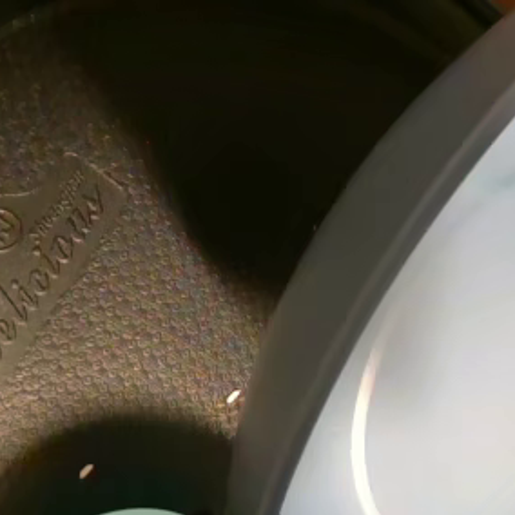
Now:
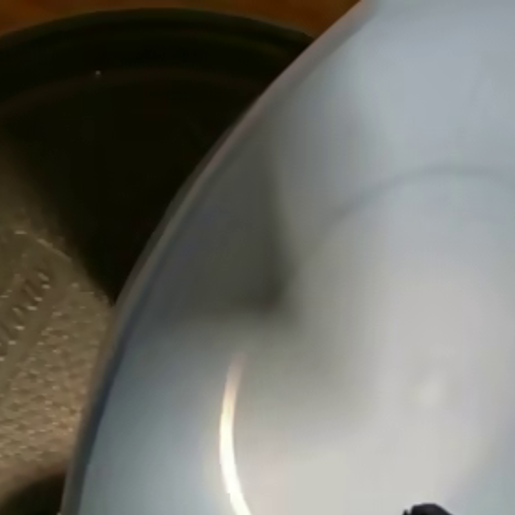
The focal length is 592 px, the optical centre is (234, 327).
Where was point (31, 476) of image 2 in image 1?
[66, 422]
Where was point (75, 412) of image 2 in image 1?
[117, 359]
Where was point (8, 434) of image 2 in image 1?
[44, 375]
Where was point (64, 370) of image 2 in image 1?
[107, 311]
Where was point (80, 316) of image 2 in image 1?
[129, 253]
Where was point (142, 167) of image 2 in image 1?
[208, 90]
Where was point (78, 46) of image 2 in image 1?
out of view
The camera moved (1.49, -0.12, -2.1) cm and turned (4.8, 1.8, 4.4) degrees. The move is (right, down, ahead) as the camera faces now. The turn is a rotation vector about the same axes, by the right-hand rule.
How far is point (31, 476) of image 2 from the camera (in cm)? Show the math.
In image 1: (66, 422)
Lens distortion: small
Corrected for the turn = (66, 422) rotated by (-4.8, -1.8, -4.4) degrees = (52, 489)
Shift in x = 52 - 31 = 21 px
Pixels from centre = 52 - 234 = -182 px
Depth = (focal length · move right - pixels from centre · move ahead) / shift = (592 · 1.49 - (-182) · (-2.1)) / 21 = (882.08 - 382.2) / 21 = 499.88 / 21 = 23.8 cm
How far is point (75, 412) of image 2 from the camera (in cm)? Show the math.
In image 1: (117, 359)
Lens distortion: small
Corrected for the turn = (117, 359) rotated by (-4.8, -1.8, -4.4) degrees = (101, 419)
Shift in x = 101 - 75 = 26 px
Pixels from centre = 101 - 234 = -133 px
Depth = (focal length · move right - pixels from centre · move ahead) / shift = (592 · 1.49 - (-133) · (-2.1)) / 26 = (882.08 - 279.3) / 26 = 602.78 / 26 = 23.2 cm
